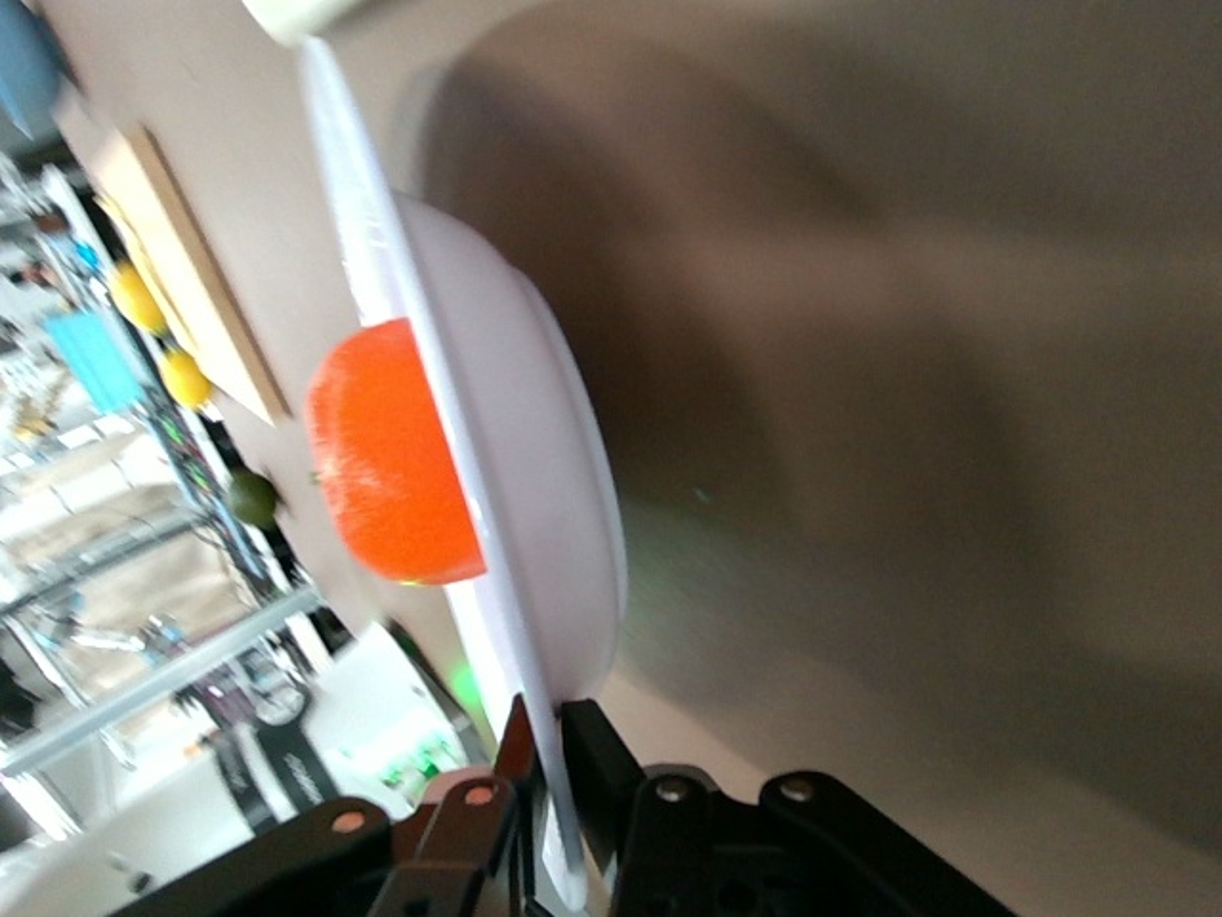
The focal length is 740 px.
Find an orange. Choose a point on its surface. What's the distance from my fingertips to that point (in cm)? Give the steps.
Where the fingertips would meet: pixel (566, 730), depth ≈ 16.4 cm
Orange: pixel (392, 491), depth ≈ 15.5 cm
Ahead = object depth − fingertip depth = 15.5 − 16.4 = -0.9 cm
Right of the fingertips ≈ -3.6 cm
Down from the fingertips ≈ -5.3 cm
Straight-line distance = √(ahead² + right² + down²) = √((-0.9)² + (-3.6)² + (-5.3)²) = 6.5 cm
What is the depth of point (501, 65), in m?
0.179
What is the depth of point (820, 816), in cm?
10.7
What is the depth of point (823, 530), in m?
0.166
